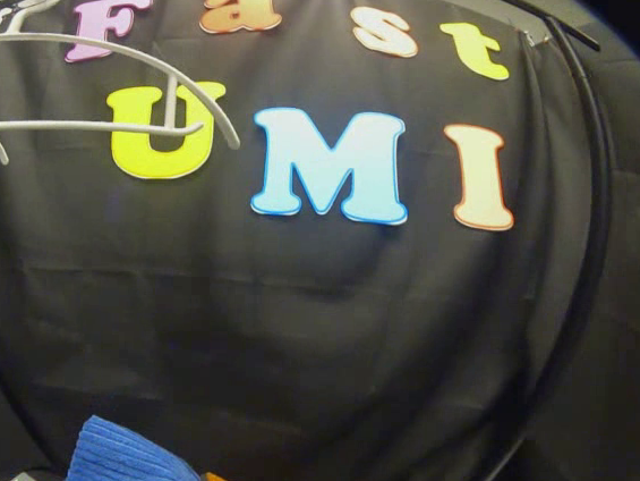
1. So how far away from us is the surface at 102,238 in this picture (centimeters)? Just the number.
79.8
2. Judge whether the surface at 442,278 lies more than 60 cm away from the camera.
yes
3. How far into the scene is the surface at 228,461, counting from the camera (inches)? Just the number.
33.0
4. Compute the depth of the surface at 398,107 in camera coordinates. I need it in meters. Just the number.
0.870
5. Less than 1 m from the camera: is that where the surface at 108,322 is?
yes
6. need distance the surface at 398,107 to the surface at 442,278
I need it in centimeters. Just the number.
48.3
